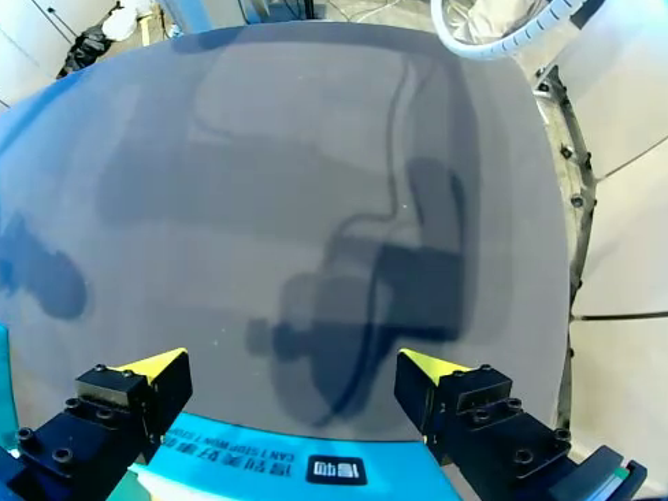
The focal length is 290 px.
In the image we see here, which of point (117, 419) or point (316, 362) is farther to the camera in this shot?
point (316, 362)

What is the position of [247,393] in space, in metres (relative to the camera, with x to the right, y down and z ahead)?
(-0.096, 0.168, 0.297)

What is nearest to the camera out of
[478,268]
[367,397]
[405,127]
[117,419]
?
[117,419]

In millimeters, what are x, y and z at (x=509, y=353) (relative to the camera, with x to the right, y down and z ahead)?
(234, 133, 311)

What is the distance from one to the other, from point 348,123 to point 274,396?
35.3 centimetres

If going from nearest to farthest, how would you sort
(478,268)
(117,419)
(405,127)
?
(117,419), (478,268), (405,127)

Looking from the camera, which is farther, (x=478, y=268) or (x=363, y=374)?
(x=478, y=268)

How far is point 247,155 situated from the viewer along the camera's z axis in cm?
35.0

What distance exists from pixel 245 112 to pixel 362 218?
0.222 metres

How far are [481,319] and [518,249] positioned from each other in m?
0.109

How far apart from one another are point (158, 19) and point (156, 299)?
244.8 cm

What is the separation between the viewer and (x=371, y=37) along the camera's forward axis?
39.7 centimetres

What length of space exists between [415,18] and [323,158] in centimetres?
183.0

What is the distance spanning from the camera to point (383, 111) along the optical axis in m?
0.367

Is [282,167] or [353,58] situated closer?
[282,167]

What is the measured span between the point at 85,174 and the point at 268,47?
385mm

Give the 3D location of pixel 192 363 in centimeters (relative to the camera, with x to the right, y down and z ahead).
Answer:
(-16.7, 13.9, 30.0)

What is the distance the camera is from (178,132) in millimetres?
356

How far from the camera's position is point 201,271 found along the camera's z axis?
0.321 m

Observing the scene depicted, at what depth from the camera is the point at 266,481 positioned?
188 millimetres

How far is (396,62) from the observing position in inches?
15.21

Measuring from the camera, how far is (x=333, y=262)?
0.327 metres

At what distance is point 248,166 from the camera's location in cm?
34.7
